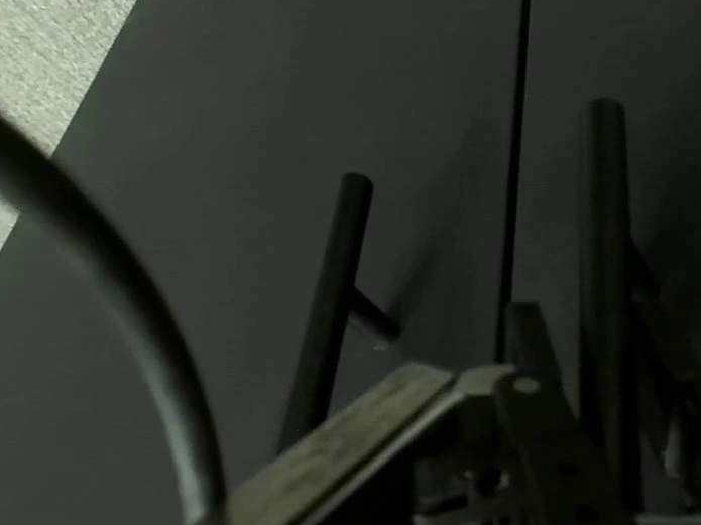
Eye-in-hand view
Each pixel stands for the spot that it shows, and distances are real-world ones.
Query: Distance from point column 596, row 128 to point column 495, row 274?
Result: approx. 6.2 cm
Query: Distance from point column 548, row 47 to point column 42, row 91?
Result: approx. 105.0 cm
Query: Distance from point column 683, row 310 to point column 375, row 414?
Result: approx. 10.7 cm
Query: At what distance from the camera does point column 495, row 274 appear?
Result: approx. 23.2 cm
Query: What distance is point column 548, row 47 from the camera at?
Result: approx. 28.2 cm
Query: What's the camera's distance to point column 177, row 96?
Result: approx. 45.5 cm
